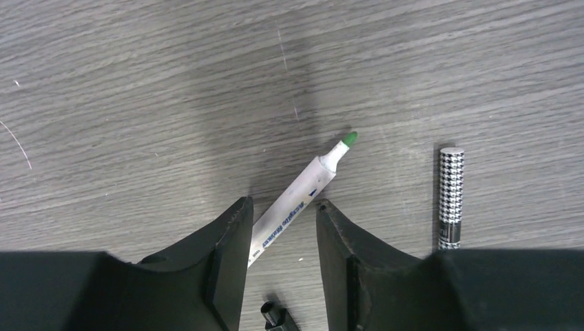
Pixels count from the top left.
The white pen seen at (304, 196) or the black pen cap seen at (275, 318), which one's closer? white pen
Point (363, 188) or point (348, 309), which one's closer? point (348, 309)
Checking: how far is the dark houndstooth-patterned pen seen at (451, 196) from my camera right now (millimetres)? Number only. 137
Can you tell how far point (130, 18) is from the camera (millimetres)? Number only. 130
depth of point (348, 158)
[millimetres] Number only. 144
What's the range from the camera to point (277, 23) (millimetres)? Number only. 127
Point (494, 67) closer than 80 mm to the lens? no
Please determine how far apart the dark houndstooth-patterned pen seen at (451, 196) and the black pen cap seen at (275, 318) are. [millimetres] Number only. 114
